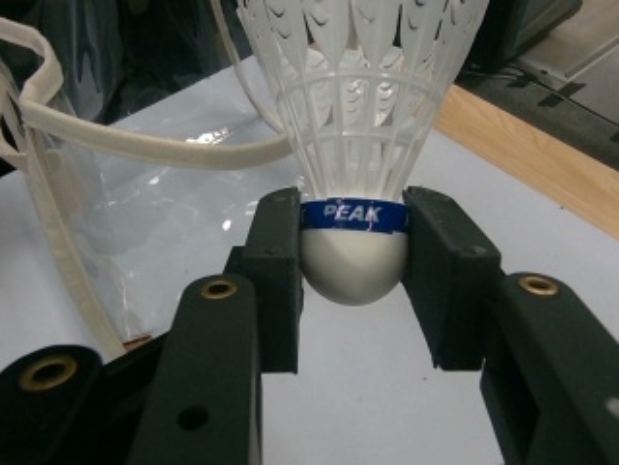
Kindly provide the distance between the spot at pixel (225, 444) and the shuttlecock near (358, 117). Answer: Approximately 0.073 meters
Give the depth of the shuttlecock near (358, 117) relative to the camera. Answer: Approximately 0.096 meters
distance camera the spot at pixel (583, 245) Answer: Approximately 0.343 meters
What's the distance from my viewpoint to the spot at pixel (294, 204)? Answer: Approximately 0.101 meters
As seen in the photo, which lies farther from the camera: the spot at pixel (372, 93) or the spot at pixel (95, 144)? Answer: The spot at pixel (95, 144)
